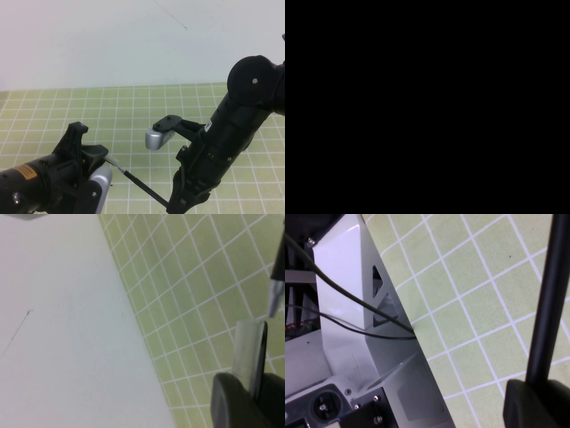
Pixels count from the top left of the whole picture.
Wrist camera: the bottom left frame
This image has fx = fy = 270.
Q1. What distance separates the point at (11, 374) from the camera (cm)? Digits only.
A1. 45.6

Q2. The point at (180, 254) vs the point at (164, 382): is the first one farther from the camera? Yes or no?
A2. No

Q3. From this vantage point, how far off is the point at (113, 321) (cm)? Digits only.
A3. 55.8

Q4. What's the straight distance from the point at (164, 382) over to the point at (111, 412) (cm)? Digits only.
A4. 12.0

